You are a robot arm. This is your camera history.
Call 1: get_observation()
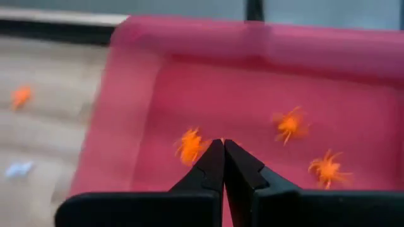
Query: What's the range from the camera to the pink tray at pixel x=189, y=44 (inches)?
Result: 7.1 inches
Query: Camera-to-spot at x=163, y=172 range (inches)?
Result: 7.9 inches
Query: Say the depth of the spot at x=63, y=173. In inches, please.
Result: 8.7 inches
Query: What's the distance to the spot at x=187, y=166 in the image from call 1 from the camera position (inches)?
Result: 7.8 inches
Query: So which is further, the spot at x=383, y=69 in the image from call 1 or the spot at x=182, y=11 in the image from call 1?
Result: The spot at x=182, y=11 in the image from call 1
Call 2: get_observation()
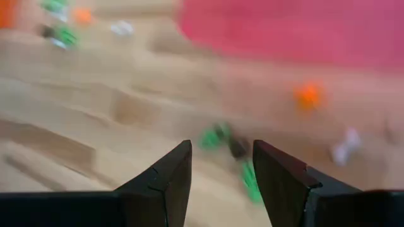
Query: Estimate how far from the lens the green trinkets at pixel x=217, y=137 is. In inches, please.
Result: 7.9 inches
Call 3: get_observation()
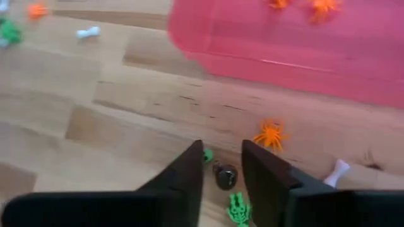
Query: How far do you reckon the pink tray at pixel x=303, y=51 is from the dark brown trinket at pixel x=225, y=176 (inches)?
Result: 5.0 inches
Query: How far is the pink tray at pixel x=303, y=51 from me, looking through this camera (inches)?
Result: 6.9 inches
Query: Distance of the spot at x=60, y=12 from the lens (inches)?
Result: 9.5 inches
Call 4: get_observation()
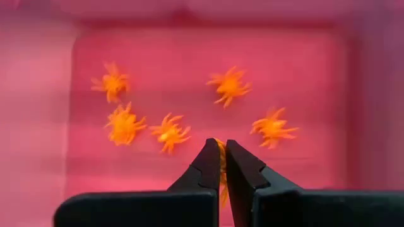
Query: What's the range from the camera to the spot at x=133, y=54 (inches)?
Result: 7.1 inches
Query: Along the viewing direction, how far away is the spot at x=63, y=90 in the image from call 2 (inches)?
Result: 12.1 inches
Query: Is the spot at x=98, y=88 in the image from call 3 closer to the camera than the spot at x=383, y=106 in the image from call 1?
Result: No
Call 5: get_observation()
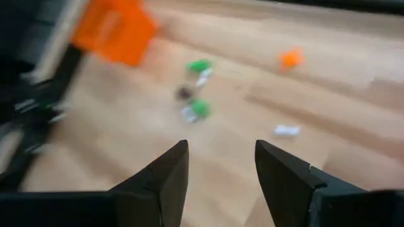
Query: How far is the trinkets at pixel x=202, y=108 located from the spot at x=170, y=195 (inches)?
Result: 9.0 inches
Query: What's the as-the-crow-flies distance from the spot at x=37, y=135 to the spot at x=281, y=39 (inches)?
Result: 21.2 inches
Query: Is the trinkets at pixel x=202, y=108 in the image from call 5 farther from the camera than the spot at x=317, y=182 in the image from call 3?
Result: Yes
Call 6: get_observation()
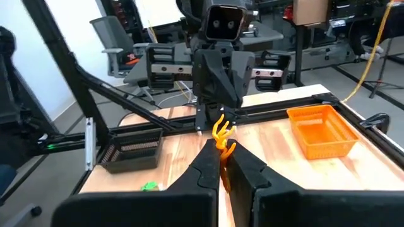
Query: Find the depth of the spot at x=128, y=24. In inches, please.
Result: 124.3 inches
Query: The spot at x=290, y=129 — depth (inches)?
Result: 22.6 inches
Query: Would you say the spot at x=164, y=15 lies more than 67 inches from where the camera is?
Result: Yes
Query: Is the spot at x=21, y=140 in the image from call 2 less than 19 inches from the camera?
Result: Yes
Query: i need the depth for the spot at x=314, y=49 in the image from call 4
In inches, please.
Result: 6.6 inches
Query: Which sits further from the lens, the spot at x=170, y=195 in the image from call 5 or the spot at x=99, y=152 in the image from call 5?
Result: The spot at x=99, y=152 in the image from call 5
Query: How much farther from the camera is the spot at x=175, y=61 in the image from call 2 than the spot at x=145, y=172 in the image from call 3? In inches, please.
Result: 1.4 inches
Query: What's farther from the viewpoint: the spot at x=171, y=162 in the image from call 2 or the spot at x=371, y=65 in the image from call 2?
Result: The spot at x=371, y=65 in the image from call 2
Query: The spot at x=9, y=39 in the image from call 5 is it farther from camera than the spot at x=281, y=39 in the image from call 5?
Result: Yes
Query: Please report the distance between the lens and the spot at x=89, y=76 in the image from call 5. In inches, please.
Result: 17.5 inches
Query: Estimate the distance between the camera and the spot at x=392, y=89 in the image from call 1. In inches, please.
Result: 6.8 inches
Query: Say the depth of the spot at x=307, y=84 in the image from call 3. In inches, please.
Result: 6.8 inches
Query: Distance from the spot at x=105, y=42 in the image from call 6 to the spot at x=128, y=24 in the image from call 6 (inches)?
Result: 31.2 inches
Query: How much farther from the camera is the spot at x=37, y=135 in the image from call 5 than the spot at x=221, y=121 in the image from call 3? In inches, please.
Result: 10.8 inches
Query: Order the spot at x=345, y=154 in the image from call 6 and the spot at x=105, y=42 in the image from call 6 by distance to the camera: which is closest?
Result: The spot at x=345, y=154 in the image from call 6
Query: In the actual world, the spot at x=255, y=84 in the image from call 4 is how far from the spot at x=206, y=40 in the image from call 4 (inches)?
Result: 2.2 inches
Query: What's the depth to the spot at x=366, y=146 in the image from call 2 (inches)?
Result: 6.1 inches
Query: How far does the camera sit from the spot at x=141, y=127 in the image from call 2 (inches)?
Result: 9.7 inches
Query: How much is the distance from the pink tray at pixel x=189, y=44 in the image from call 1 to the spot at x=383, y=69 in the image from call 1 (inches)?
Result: 6.2 inches
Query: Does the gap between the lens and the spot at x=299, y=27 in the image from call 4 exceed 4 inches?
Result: Yes
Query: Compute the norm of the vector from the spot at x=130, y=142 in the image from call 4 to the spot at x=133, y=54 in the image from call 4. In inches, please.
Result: 3.0 inches
